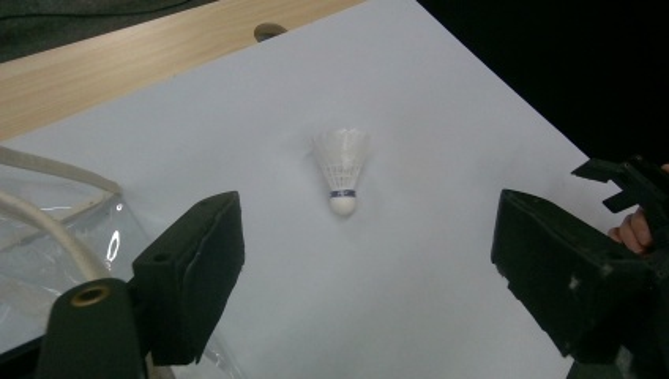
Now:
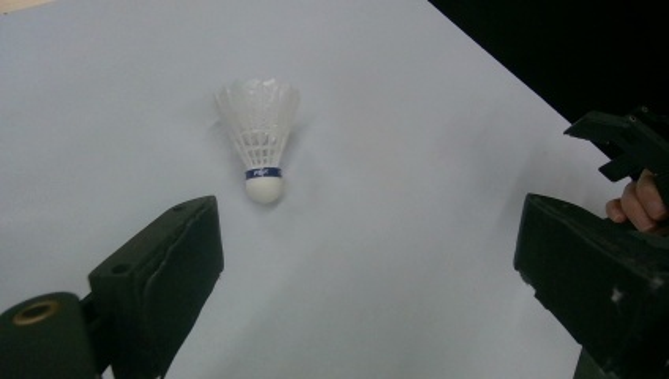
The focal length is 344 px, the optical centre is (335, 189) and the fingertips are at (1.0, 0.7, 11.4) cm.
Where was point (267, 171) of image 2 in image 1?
[347, 192]
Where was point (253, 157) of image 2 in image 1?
[337, 182]
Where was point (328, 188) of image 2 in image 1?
[387, 206]
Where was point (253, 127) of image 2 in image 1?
[338, 161]
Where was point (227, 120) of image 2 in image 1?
[320, 156]
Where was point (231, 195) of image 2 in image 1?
[318, 208]
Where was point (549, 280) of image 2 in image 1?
[520, 271]
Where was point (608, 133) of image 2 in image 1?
[605, 175]
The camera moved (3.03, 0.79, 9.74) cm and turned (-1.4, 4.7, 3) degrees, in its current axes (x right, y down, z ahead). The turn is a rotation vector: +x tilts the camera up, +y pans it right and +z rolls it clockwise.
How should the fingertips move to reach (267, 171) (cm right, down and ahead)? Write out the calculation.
Match in image 1: (347, 192)
Lens distortion: small
With the camera's turn undone = (347, 192) rotated by (1.4, -4.7, -3) degrees = (319, 184)
Parallax in x = 319 − 267 = 52 px
Pixels from centre = 319 − 335 = -16 px
Depth = (focal length × move right − pixels from centre × move ahead) / parallax = (344 × 3.03 − (-16) × 9.74) / 52 = (1042.32 − (-155.84)) / 52 = 1198.16 / 52 = 23.0 cm
Right of the camera = (x − centre x) × depth / focal length = (267 − 335) × 23.0 / 344 = -4.5 cm
Down from the camera = (y − centre y) × depth / focal length = (171 − 189) × 23.0 / 344 = -1.2 cm
From the fingertips = (right, down, depth) − fingertips = (-4.5, -1.2, 23.0) − (1.0, 0.7, 11.4) = (-5.5, -1.9, 11.6) cm
Is that point where the fingertips would close? no
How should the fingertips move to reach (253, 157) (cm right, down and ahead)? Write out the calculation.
Match in image 1: (337, 182)
Lens distortion: small
With the camera's turn undone = (337, 182) rotated by (1.4, -4.7, -3) degrees = (308, 174)
Parallax in x = 308 − 253 = 55 px
Pixels from centre = 308 − 335 = -27 px
Depth = (focal length × move right − pixels from centre × move ahead) / parallax = (344 × 3.03 − (-27) × 9.74) / 55 = (1042.32 − (-262.98)) / 55 = 1305.3 / 55 = 23.7 cm
Right of the camera = (x − centre x) × depth / focal length = (253 − 335) × 23.7 / 344 = -5.6 cm
Down from the camera = (y − centre y) × depth / focal length = (157 − 189) × 23.7 / 344 = -2.2 cm
From the fingertips = (right, down, depth) − fingertips = (-5.6, -2.2, 23.7) − (1.0, 0.7, 11.4) = (-6.6, -2.9, 12.3) cm
Is that point where the fingertips would close? no
